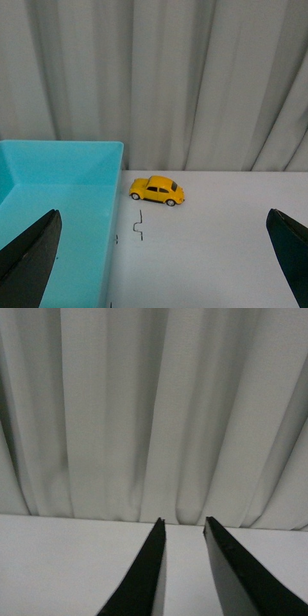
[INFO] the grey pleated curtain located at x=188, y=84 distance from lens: 48.2 centimetres
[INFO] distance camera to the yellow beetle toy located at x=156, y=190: 47.5 centimetres
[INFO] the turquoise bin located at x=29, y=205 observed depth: 46.6 centimetres
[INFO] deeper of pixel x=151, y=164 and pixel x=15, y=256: Pixel x=151, y=164
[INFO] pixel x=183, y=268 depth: 37.8 centimetres
